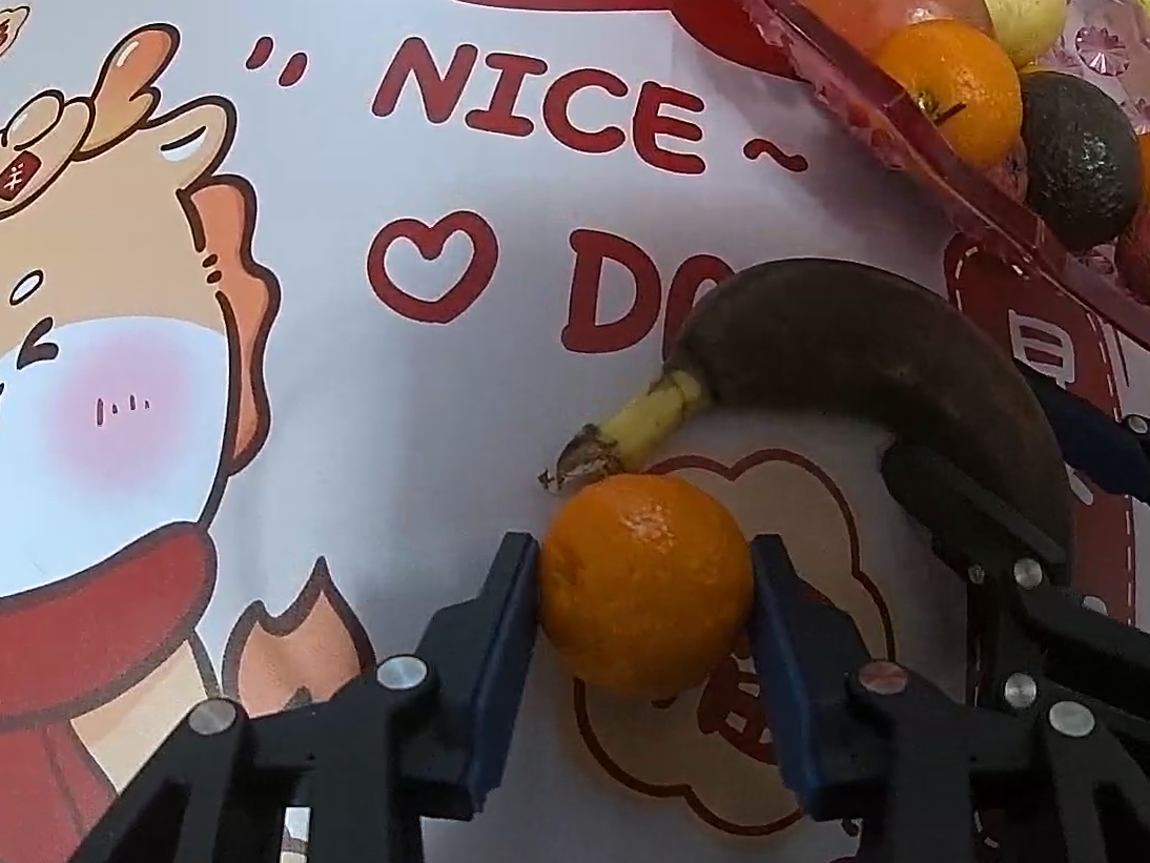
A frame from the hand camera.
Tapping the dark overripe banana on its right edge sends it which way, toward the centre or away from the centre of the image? Toward the centre.
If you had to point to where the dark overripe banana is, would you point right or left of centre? Right.
